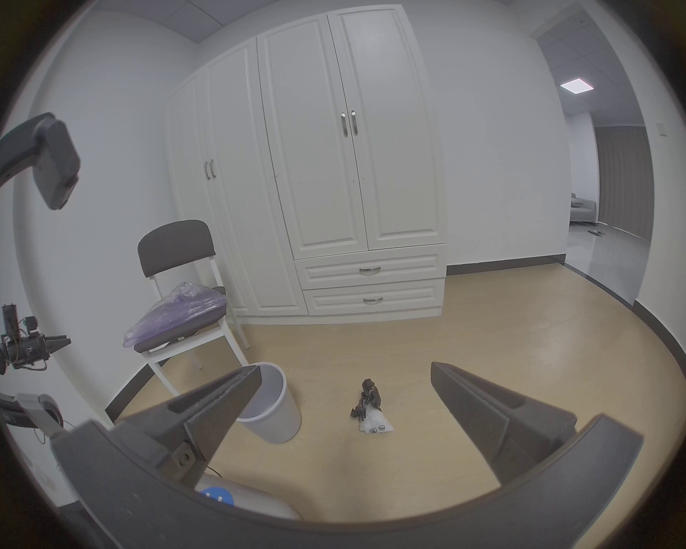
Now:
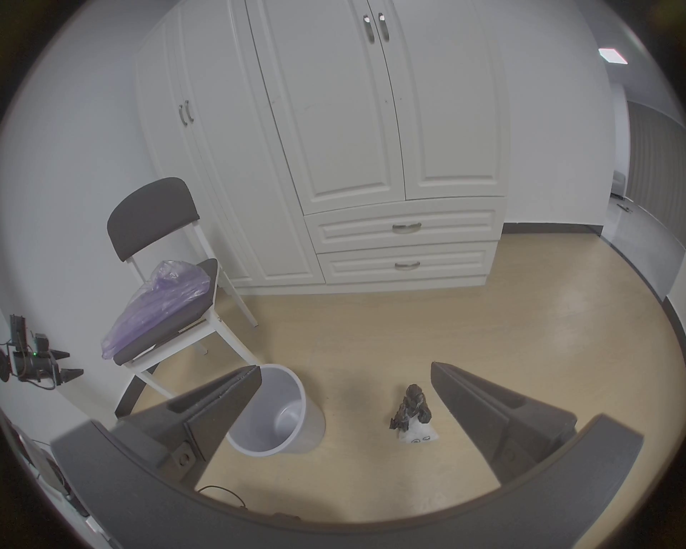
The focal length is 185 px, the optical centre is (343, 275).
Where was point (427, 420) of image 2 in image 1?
[378, 407]
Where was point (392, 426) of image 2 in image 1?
[353, 415]
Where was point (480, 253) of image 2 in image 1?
[431, 288]
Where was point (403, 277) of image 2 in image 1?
[371, 310]
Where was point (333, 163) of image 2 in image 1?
[316, 223]
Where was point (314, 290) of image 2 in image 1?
[299, 321]
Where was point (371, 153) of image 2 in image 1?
[343, 217]
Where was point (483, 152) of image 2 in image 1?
[424, 212]
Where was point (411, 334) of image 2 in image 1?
[375, 354]
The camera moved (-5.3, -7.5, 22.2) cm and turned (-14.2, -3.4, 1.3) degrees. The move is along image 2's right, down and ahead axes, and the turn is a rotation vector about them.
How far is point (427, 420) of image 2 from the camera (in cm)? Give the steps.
Match in image 1: (378, 407)
Lens distortion: too large to triangulate
Depth ≈ 32.9 cm
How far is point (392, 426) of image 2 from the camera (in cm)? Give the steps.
Match in image 1: (353, 415)
Lens distortion: too large to triangulate
Depth ≈ 38.7 cm
